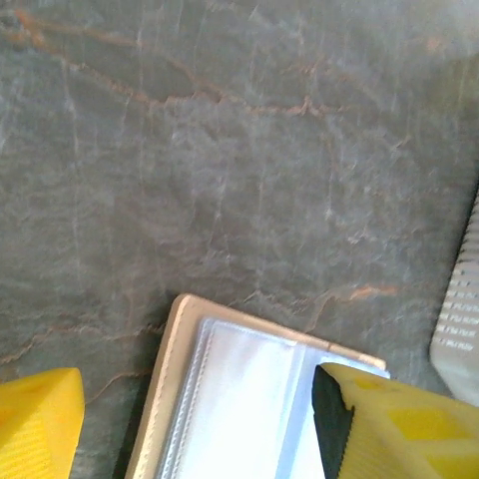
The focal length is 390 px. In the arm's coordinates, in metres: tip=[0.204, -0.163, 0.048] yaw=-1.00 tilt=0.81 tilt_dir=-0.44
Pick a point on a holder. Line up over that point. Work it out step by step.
Holder: pixel (176, 389)
Going straight down, the gripper lands at: (113, 347)
Error right in the image ≈ 0.018 m
Error up in the image ≈ -0.016 m
Image right, in the arm's axes = (cos(yaw), sin(yaw)) = (cos(-1.00), sin(-1.00)) = (0.540, -0.841)
Image up, in the arm's axes = (-sin(yaw), cos(yaw)) = (0.841, 0.540)
Move = error right × image right + error up × image up = 0.018 × (0.540, -0.841) + (-0.016) × (0.841, 0.540) = (-0.004, -0.024) m
Target = tip + move = (0.204, -0.163) + (-0.004, -0.024) = (0.200, -0.187) m
Length of the move = √((-0.004)² + (-0.024)²) = 0.024 m
Already lined up (within 0.02 m)? 0.024 ≥ 0.02, so no
